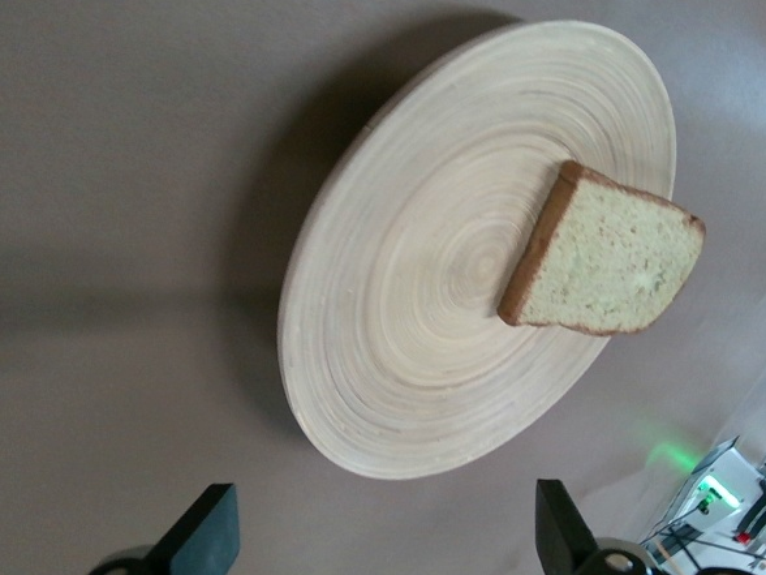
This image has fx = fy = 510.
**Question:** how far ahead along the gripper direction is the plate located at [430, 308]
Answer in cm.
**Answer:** Approx. 16.4 centimetres

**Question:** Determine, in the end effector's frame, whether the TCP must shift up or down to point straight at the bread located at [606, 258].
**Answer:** Up

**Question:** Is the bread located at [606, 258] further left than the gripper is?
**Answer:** Nope

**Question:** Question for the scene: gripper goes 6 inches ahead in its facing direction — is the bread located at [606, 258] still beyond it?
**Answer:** Yep

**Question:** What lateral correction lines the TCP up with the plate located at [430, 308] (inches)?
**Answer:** Right by 0.6 inches

